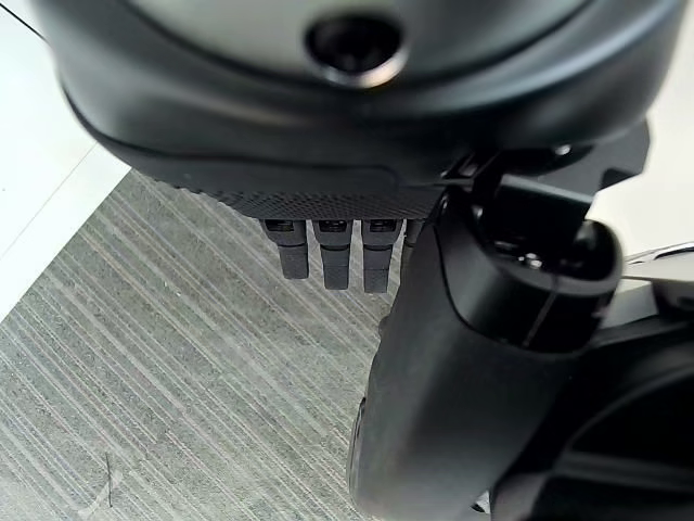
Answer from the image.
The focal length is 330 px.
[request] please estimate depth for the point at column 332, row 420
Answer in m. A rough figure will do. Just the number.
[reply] 0.56
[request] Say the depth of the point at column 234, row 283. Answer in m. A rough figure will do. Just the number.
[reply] 0.58
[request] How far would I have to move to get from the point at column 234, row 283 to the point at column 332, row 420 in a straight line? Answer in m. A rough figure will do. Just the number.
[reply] 0.29
